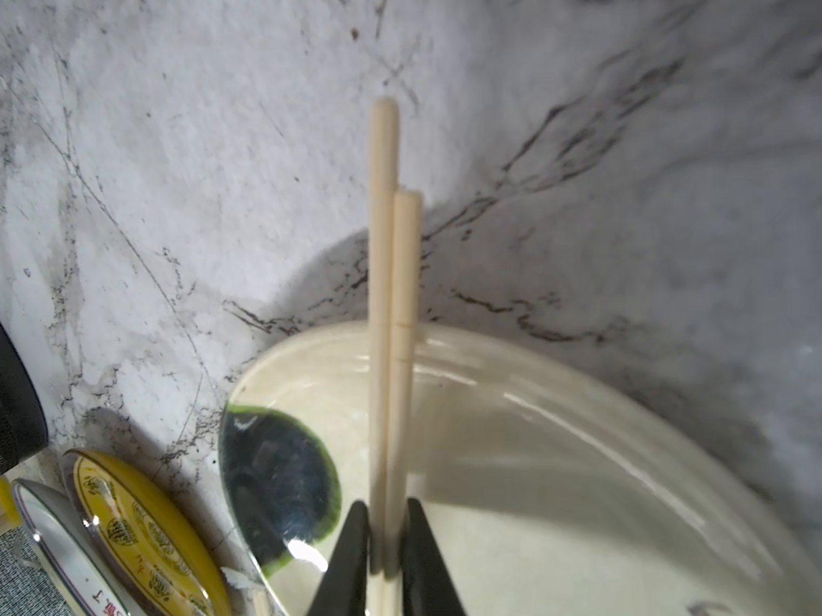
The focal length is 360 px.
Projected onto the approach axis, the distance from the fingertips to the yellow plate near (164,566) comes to 9.0 centimeters.
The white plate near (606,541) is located 5.0 centimeters from the end effector's fingertips.
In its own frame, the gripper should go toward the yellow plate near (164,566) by 15.4 centimeters to the left and 17.0 centimeters down.
